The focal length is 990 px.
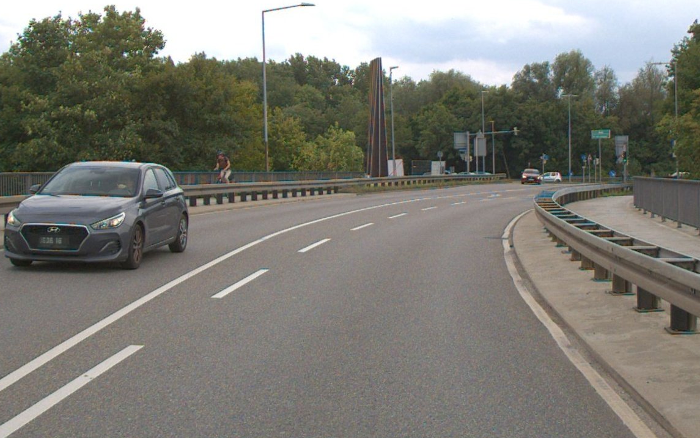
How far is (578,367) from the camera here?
7.63 metres

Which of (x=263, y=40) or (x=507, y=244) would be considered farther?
(x=263, y=40)

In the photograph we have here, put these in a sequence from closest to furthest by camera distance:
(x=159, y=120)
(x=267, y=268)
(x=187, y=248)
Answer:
(x=267, y=268) → (x=187, y=248) → (x=159, y=120)

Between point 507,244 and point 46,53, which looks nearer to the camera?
point 507,244

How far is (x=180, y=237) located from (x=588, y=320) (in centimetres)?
886

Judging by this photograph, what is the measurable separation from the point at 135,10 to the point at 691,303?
45.8 metres

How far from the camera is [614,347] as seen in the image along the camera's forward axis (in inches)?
321

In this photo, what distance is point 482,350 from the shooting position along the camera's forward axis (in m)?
8.32

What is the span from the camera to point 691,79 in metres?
65.6

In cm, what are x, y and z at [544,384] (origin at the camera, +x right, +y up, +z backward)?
(138, -111, -703)

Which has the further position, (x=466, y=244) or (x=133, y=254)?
(x=466, y=244)

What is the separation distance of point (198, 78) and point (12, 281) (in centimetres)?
3736

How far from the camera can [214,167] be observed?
47.1 m

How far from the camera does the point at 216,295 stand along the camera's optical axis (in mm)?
11243

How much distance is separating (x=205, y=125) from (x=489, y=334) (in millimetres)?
40711

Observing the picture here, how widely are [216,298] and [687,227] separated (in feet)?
40.1

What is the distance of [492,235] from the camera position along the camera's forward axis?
72.0ft

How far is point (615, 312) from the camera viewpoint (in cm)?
986

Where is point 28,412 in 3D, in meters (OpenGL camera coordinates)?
(-1.90, -1.09, -5.93)

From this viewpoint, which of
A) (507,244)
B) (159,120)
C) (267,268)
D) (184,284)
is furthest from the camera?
(159,120)

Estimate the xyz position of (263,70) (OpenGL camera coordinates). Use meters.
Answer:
(-4.17, 6.84, -47.44)

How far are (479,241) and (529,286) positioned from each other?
750 centimetres

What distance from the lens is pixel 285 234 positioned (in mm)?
20115
